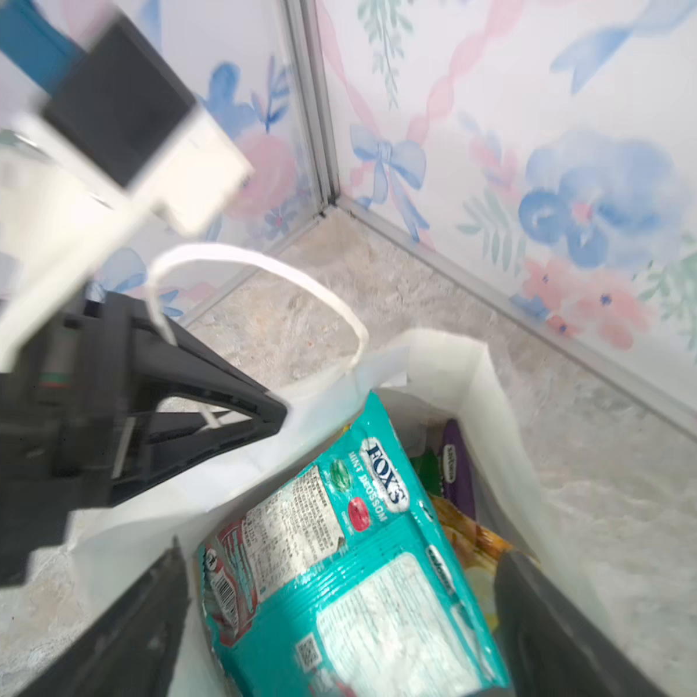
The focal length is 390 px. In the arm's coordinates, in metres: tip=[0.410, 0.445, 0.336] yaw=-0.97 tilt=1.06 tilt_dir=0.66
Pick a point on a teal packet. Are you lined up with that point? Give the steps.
Teal packet: at (340, 603)
Where the gripper would land if lowered straight down: (362, 601)
Error right in the image ≈ -0.011 m
Error up in the image ≈ -0.001 m
Image right, in the arm's axes = (cos(yaw), sin(yaw)) = (cos(-0.97), sin(-0.97)) = (0.565, -0.825)
Image up, in the arm's axes = (-sin(yaw), cos(yaw)) = (0.825, 0.565)
Move = error right × image right + error up × image up = -0.011 × (0.565, -0.825) + (-0.001) × (0.825, 0.565) = (-0.007, 0.009) m
Goal = tip + move = (0.410, 0.445) + (-0.007, 0.009) = (0.403, 0.454) m
Length of the move = √((-0.007)² + 0.009²) = 0.011 m
Lined up (within 0.02 m)? 0.011 < 0.02, so yes
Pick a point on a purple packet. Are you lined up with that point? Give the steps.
Purple packet: at (456, 463)
Where the gripper would land if lowered straight down: (362, 601)
Error right in the image ≈ 0.063 m
Error up in the image ≈ 0.076 m
Image right, in the arm's axes = (cos(yaw), sin(yaw)) = (cos(-0.97), sin(-0.97)) = (0.565, -0.825)
Image up, in the arm's axes = (-sin(yaw), cos(yaw)) = (0.825, 0.565)
Move = error right × image right + error up × image up = 0.063 × (0.565, -0.825) + 0.076 × (0.825, 0.565) = (0.098, -0.009) m
Goal = tip + move = (0.410, 0.445) + (0.098, -0.009) = (0.508, 0.436) m
Length of the move = √(0.098² + (-0.009)²) = 0.098 m
Lined up (within 0.02 m)? 0.098 ≥ 0.02, so no
